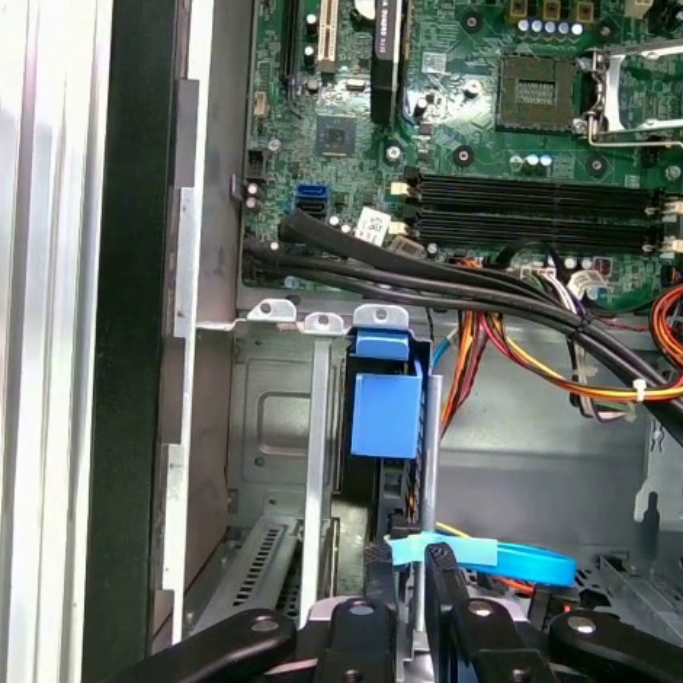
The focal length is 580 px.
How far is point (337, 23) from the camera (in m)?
0.31
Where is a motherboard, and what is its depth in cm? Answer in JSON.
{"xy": [419, 119], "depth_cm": 31.8}
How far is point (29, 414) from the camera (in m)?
0.34
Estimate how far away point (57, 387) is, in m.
0.34
